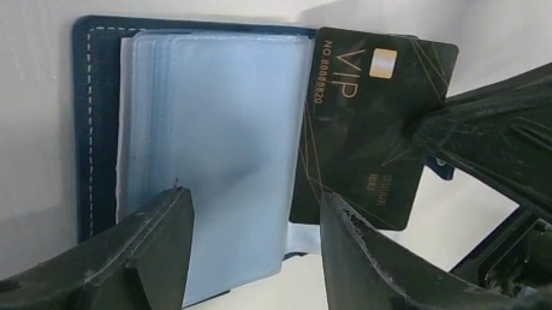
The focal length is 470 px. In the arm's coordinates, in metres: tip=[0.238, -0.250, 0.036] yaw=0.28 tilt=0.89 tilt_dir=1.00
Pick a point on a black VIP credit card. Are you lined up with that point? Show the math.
Black VIP credit card: at (375, 82)
Going straight down, the gripper lands at: (214, 176)
Error right in the image ≈ 0.062 m
Error up in the image ≈ 0.028 m
Image right, in the arm's axes = (cos(yaw), sin(yaw)) = (cos(0.28), sin(0.28)) = (0.961, 0.276)
Image up, in the arm's axes = (-sin(yaw), cos(yaw)) = (-0.276, 0.961)
Move = error right · image right + error up · image up = 0.062 · (0.961, 0.276) + 0.028 · (-0.276, 0.961) = (0.052, 0.044) m
Goal = tip + move = (0.238, -0.250) + (0.052, 0.044) = (0.290, -0.206) m
Length of the move = √(0.052² + 0.044²) = 0.068 m
Lined up (within 0.02 m)? 0.068 ≥ 0.02, so no
